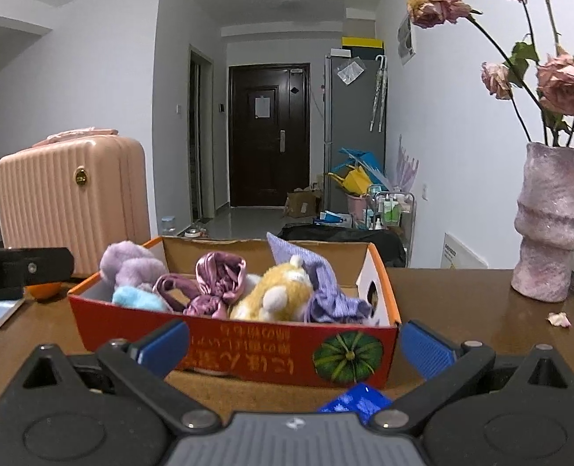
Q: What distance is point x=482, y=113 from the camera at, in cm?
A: Approx. 98.0cm
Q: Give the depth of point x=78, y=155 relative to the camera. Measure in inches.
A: Approx. 16.2in
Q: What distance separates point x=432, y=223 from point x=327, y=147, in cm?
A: Approx. 153.3cm
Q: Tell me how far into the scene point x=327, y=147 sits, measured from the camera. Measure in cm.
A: Approx. 287.6cm
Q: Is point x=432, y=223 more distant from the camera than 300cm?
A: No
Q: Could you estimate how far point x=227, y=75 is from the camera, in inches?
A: Approx. 172.5in
